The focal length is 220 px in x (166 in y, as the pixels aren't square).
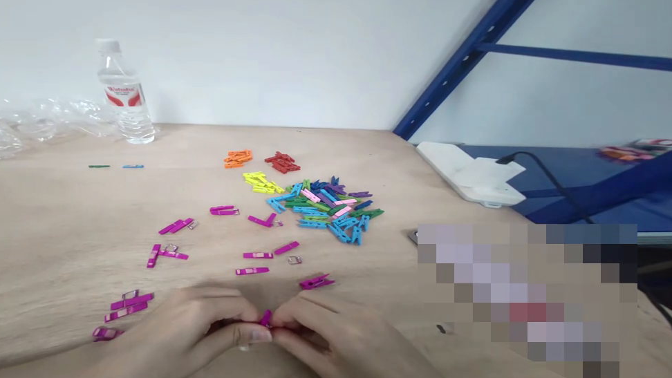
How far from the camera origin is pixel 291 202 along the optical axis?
34.4cm

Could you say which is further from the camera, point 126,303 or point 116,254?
point 116,254

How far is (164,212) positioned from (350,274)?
252 mm

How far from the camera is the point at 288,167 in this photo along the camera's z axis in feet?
1.375

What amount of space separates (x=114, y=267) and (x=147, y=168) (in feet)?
0.712

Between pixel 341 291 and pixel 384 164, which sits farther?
pixel 384 164

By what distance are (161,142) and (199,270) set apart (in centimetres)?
36.3

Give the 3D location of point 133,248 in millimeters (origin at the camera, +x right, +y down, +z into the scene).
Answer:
(-226, 97, 196)

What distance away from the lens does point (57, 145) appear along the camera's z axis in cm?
24.5

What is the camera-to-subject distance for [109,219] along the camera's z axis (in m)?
0.205

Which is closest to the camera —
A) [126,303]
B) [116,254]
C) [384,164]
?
[126,303]

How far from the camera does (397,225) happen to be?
1.262 ft

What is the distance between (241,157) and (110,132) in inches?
11.61

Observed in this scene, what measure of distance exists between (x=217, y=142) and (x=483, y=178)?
1.548ft

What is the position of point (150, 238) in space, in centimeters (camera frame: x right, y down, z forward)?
(-21.6, 8.5, 21.2)

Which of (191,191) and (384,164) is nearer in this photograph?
(191,191)

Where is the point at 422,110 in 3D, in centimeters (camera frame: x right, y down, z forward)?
(19.7, -26.5, 69.5)

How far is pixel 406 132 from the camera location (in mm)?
737

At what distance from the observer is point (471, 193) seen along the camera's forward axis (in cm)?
50.5

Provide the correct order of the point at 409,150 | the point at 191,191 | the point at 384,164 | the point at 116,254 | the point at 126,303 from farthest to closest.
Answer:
the point at 409,150 → the point at 384,164 → the point at 191,191 → the point at 116,254 → the point at 126,303

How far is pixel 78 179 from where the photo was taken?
222mm

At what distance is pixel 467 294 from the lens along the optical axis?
33.2 centimetres

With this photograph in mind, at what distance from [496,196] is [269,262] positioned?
1.371 ft
